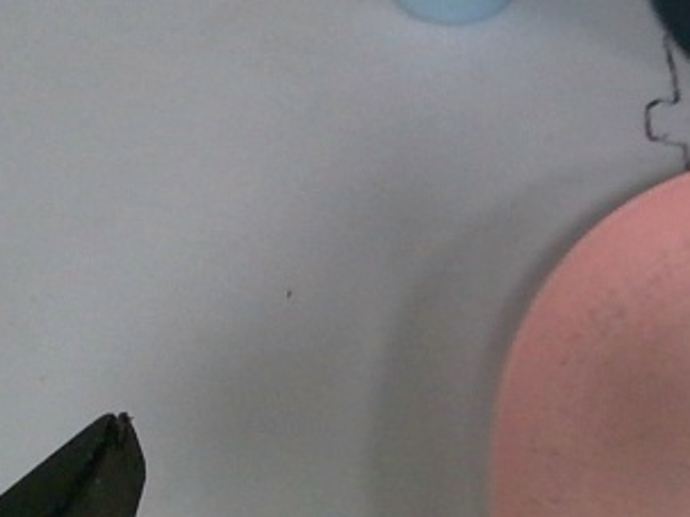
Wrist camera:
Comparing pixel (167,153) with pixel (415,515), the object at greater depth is pixel (167,153).
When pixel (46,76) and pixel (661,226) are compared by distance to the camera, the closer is pixel (661,226).
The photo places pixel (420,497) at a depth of 0.28 m.
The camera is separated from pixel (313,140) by 0.35 m.
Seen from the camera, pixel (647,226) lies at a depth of 0.30 m.
